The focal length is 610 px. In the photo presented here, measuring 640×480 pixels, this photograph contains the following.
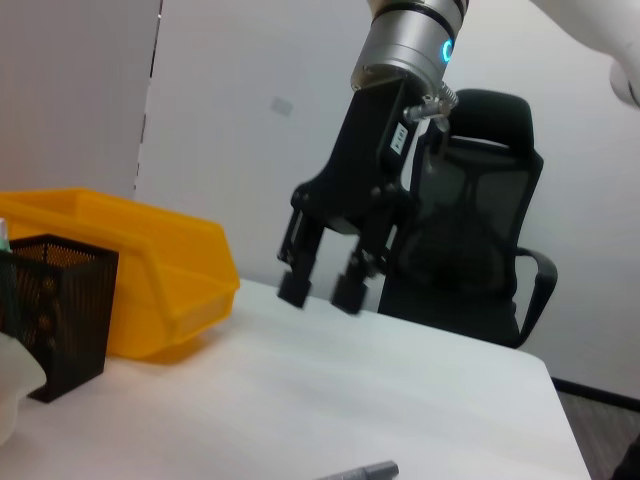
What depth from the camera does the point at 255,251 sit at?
3.019 feet

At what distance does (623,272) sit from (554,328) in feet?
1.22

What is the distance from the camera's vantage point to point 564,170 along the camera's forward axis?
8.388 ft

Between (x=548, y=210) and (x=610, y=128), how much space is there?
403 mm

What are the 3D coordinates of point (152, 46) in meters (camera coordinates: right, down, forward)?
(-0.229, -0.279, 0.873)

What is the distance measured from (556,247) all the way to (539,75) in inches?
28.50

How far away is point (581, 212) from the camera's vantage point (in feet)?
8.48

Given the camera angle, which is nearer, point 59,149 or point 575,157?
point 59,149

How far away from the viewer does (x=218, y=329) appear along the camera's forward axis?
0.68 metres

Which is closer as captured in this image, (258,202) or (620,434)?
(258,202)

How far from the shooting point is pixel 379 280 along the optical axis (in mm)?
918

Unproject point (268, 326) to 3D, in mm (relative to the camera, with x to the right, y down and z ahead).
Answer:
(-53, 100, 722)

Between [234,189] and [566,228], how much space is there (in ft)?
6.81

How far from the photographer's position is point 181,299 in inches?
25.77

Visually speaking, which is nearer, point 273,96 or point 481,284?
point 273,96

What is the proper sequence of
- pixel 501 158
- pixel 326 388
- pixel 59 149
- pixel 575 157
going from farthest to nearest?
pixel 575 157 > pixel 501 158 > pixel 59 149 > pixel 326 388

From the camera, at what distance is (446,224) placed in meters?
2.33

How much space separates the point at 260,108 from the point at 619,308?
2.31 meters

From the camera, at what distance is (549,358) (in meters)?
2.74

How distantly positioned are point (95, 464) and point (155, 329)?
153 mm

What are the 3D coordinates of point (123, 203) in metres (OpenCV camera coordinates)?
(-0.211, -0.044, 0.679)

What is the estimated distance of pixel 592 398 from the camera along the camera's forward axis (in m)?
2.76

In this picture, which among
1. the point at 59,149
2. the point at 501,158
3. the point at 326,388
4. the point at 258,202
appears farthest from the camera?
the point at 501,158
